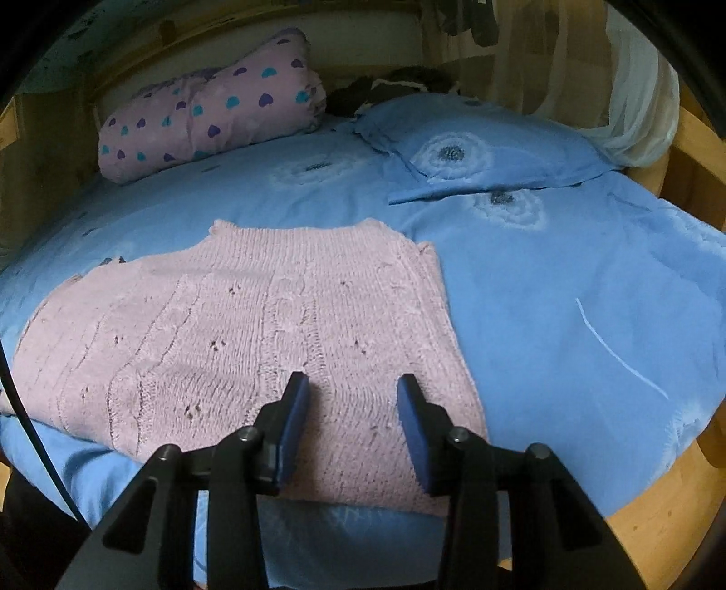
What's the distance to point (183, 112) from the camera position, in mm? Around 576 mm.
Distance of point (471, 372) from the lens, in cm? Around 14.2 cm.
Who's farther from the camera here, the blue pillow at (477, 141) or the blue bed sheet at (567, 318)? The blue pillow.
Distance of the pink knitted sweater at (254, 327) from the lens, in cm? Around 15.0 cm.
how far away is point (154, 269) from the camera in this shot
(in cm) Around 20.9 cm.
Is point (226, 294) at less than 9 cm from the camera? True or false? False.
